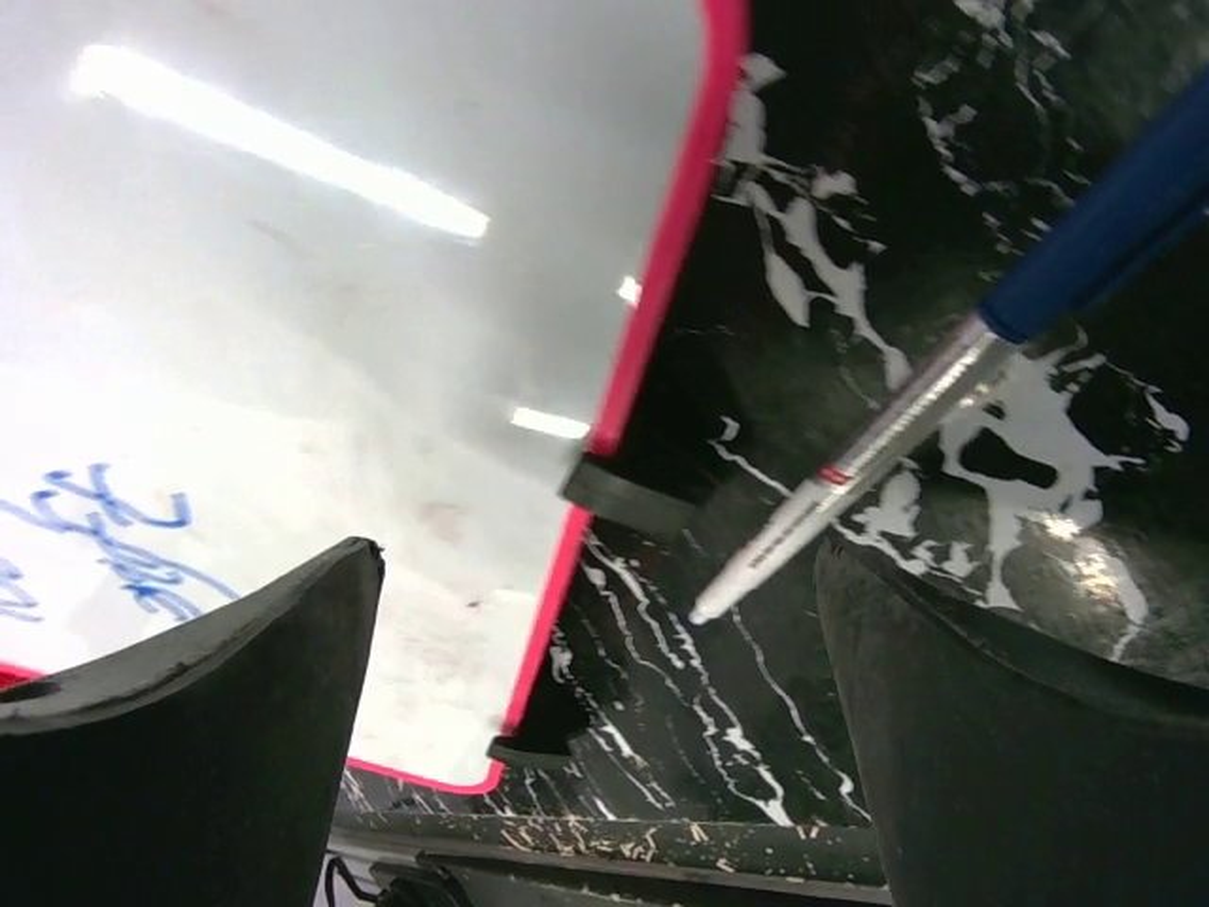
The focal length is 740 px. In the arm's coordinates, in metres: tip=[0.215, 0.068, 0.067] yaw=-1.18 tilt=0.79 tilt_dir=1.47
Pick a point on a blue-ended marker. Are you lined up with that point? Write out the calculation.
Blue-ended marker: pixel (1153, 193)
Spot straight below the gripper: (748, 457)
Error right in the image ≈ 0.065 m
Error up in the image ≈ 0.071 m
Image right, in the arm's axes = (cos(yaw), sin(yaw)) = (cos(-1.18), sin(-1.18)) = (0.381, -0.925)
Image up, in the arm's axes = (-sin(yaw), cos(yaw)) = (0.925, 0.381)
Move = error right * image right + error up * image up = 0.065 * (0.381, -0.925) + 0.071 * (0.925, 0.381) = (0.090, -0.033) m
Goal = tip + move = (0.215, 0.068) + (0.090, -0.033) = (0.305, 0.035) m
Length of the move = sqrt(0.090^2 + (-0.033)^2) = 0.096 m
Lined up (within 0.02 m)? 0.096 >= 0.02, so no
